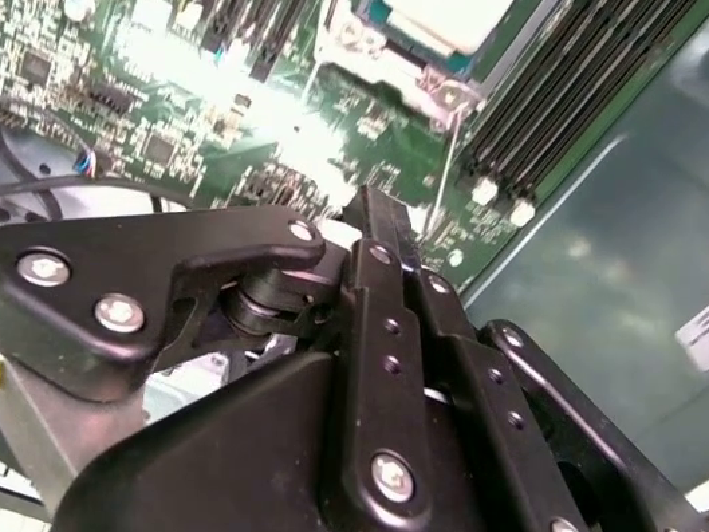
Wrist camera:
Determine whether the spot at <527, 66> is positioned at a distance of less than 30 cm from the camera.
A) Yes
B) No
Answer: A
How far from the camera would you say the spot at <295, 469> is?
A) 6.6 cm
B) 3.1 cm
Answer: A
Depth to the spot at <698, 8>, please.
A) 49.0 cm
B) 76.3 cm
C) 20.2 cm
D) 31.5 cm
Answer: C
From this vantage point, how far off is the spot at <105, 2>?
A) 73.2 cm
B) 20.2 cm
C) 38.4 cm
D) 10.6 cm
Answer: B
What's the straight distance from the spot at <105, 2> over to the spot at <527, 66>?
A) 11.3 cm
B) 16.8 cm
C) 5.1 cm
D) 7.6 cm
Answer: B
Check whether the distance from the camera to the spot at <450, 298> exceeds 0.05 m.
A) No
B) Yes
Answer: B
